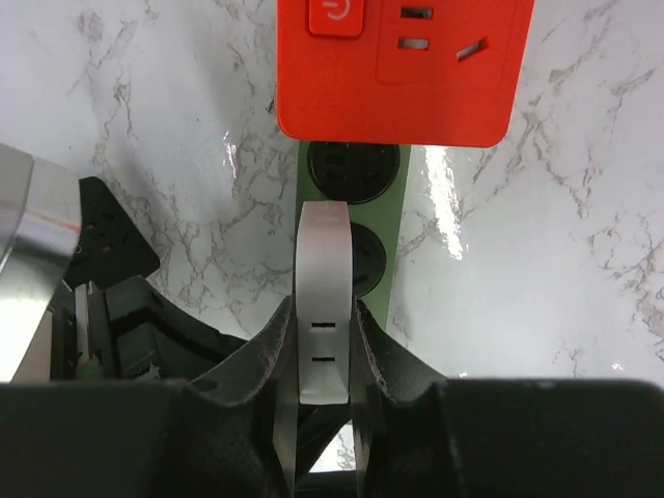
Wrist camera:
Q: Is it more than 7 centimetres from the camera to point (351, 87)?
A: yes
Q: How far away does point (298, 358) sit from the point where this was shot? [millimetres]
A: approx. 90 millimetres
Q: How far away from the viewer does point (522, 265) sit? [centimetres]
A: approx. 20 centimetres
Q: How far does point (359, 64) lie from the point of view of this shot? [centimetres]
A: approx. 11 centimetres
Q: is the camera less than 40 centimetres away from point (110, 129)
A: yes
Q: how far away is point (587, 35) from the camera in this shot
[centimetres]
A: approx. 16 centimetres
